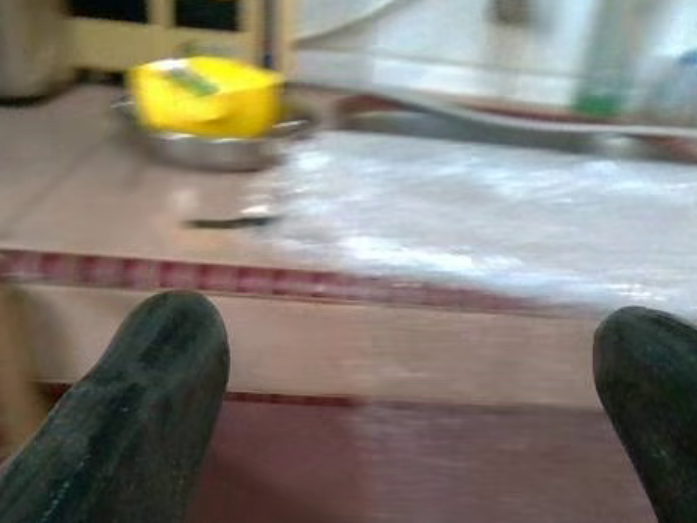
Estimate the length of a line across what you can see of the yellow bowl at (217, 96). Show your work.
True span ≈ 10.8 cm
Edges: (131, 90), (280, 102)
Apparent span = √((280 - 131)² + (102 - 90)²) = 149 px
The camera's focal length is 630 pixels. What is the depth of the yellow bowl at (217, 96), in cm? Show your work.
Depth = focal length × true span / apparent span = 630 × 10.8 / 149 = 45.7 cm
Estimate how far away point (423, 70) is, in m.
0.80
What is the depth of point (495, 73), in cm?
80.5
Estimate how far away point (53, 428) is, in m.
0.07
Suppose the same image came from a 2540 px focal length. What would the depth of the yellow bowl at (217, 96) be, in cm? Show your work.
Depth = focal length × true span / apparent span = 2540 × 10.8 / 149 = 184.1 cm
